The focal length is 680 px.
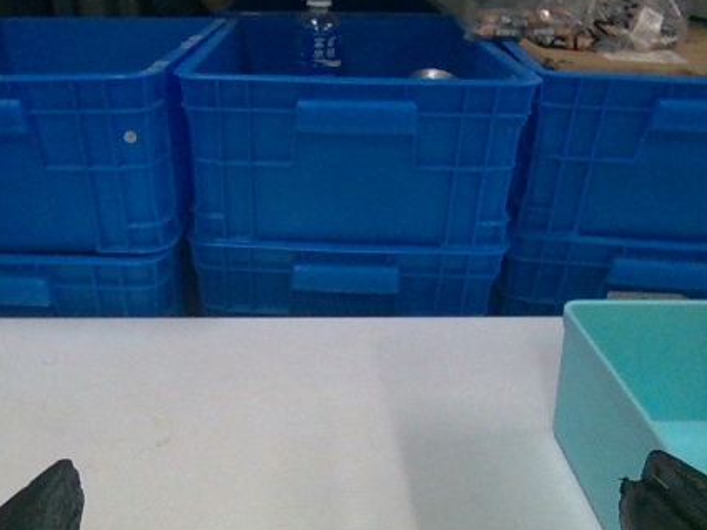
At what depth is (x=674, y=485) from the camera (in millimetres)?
93

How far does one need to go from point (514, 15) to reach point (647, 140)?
0.837 feet

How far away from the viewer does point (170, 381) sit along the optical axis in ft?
1.738

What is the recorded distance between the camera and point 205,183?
62.4cm

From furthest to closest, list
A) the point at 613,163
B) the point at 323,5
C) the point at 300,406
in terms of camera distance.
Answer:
the point at 323,5
the point at 613,163
the point at 300,406

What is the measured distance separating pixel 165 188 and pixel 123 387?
0.623ft

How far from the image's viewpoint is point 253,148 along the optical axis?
609 mm

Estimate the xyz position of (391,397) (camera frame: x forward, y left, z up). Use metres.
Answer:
(0.525, -0.029, -0.105)

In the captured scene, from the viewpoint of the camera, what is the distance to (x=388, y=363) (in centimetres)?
56.7

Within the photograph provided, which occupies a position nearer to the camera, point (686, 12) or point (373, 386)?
point (373, 386)

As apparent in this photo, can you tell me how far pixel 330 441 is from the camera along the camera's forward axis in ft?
1.559

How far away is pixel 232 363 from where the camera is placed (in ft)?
1.824

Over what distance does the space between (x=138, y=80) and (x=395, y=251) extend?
27.7 centimetres

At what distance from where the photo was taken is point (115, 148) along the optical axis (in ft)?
1.841

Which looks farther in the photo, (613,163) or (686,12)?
(686,12)

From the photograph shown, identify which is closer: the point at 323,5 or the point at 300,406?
the point at 300,406

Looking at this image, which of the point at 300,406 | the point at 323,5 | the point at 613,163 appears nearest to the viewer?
the point at 300,406

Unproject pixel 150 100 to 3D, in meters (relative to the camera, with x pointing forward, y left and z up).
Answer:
(0.558, 0.169, 0.136)

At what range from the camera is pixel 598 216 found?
0.692 m

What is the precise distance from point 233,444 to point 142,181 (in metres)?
0.251

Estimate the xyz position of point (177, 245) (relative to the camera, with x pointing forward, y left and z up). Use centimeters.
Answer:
(63.4, 16.9, 1.8)

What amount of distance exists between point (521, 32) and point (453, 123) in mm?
272

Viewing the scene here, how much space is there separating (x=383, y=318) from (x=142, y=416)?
245 mm
